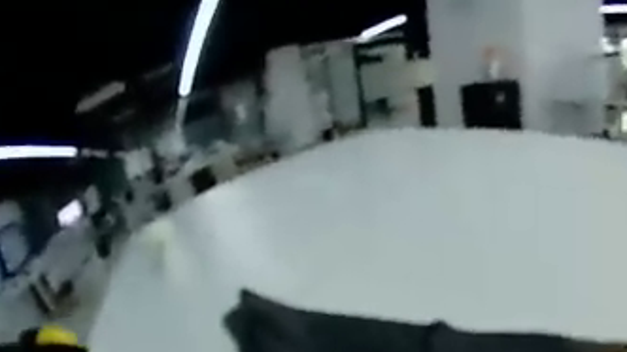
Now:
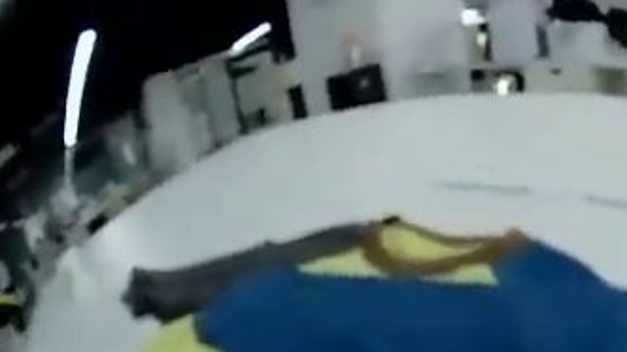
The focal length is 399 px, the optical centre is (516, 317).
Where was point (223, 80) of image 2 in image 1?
[349, 64]
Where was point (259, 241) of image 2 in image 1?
[424, 312]
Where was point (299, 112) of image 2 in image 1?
[428, 115]
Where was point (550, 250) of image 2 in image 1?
out of view
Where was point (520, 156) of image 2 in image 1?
out of view
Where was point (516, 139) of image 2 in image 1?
out of view
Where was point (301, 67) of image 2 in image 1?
[433, 69]
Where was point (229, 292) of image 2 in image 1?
out of view
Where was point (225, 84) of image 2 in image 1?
[350, 68]
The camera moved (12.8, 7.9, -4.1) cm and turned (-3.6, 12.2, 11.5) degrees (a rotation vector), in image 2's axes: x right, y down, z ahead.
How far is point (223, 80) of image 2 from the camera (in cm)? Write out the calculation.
In image 1: (349, 64)
Lens distortion: too large to triangulate
Estimated depth ≈ 363.6 cm
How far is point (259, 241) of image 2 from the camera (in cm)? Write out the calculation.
In image 1: (424, 312)
Lens distortion: too large to triangulate
Estimated depth ≈ 35.6 cm
